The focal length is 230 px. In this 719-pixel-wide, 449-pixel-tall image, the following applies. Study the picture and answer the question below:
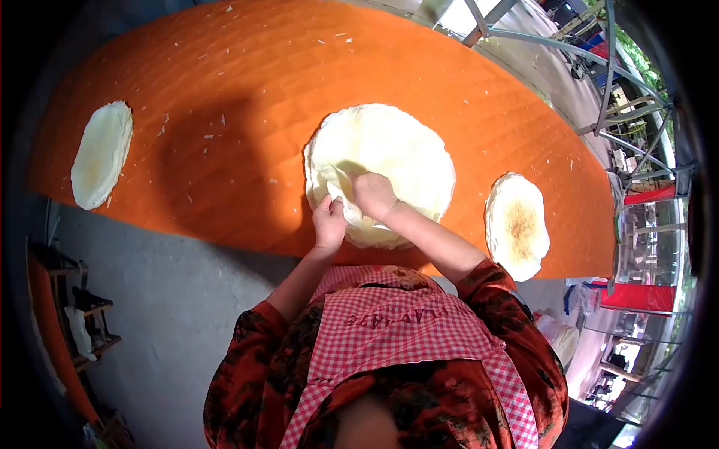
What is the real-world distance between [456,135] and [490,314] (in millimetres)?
601

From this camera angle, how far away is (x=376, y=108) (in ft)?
1.866

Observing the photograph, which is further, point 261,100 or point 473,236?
point 473,236

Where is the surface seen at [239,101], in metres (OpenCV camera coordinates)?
(-0.324, -0.347, 0.511)

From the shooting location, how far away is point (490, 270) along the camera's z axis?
1.092 feet

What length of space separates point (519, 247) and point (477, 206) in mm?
272

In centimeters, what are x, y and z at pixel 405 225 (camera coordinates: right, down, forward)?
(8.6, -0.1, 39.4)

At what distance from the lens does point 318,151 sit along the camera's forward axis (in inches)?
19.89

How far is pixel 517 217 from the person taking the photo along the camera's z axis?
0.699 m

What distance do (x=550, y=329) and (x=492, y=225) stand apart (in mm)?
1907

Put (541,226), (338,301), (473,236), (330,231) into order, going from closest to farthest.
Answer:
(338,301) → (330,231) → (473,236) → (541,226)

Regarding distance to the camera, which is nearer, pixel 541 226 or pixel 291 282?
pixel 291 282

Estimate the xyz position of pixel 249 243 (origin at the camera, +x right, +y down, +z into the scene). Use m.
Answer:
(-0.257, 0.041, 0.511)

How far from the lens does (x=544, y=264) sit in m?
0.803

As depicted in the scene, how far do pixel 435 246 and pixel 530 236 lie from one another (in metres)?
0.655

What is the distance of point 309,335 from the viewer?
270 millimetres

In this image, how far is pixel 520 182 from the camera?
0.701 m

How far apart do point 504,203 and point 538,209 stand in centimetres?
25.2

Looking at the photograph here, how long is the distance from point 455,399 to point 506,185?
760mm

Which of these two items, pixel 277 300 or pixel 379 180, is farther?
pixel 379 180

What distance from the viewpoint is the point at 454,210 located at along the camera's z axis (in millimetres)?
658

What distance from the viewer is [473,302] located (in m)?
0.319

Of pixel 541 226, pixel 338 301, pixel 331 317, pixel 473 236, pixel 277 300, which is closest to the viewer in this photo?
pixel 331 317
